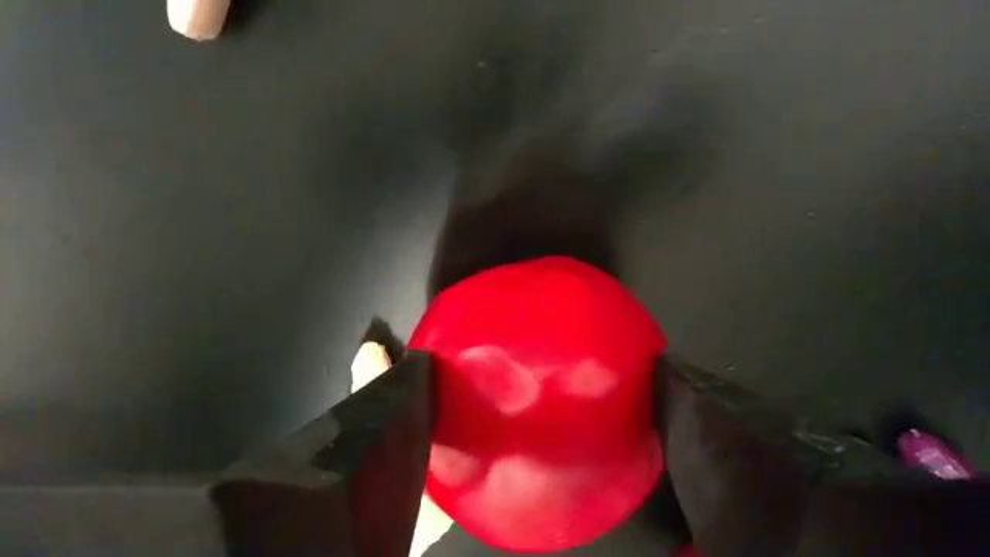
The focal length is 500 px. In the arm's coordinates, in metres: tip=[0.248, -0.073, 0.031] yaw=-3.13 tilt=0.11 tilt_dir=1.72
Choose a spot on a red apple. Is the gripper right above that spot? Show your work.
Red apple: pixel (537, 401)
Going straight down, the gripper lands at: (545, 370)
Gap right in the picture ≈ -0.002 m
Gap up in the picture ≈ 0.001 m
Picture right, in the arm's axes = (cos(yaw), sin(yaw)) = (cos(-3.13), sin(-3.13)) = (-1.000, -0.012)
Picture up, in the arm's axes = (-sin(yaw), cos(yaw)) = (0.012, -1.000)
Move = gap right × picture right + gap up × picture up = -0.002 × (-1.000, -0.012) + 0.001 × (0.012, -1.000) = (0.002, -0.001) m
New position = tip + move = (0.248, -0.073) + (0.002, -0.001) = (0.250, -0.074) m
Distance to move = √(0.002² + (-0.001)²) = 0.002 m
Lined up (within 0.02 m)? 0.002 < 0.02, so yes
